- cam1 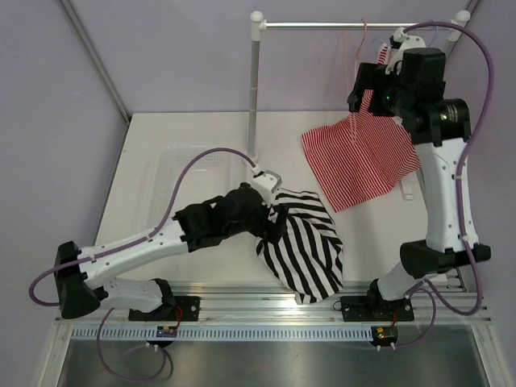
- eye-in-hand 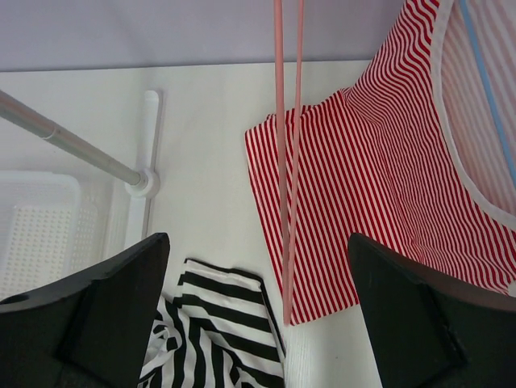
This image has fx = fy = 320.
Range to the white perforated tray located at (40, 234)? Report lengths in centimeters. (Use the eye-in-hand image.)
60.4 centimetres
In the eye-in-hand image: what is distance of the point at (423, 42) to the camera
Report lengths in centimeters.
29.3 centimetres
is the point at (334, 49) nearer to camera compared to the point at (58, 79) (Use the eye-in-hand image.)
Yes
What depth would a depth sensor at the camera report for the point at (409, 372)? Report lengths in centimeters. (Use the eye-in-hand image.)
9.0 centimetres
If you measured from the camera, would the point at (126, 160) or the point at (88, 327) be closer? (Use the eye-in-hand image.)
The point at (88, 327)
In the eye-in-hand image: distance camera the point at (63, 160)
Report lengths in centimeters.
63.4 centimetres
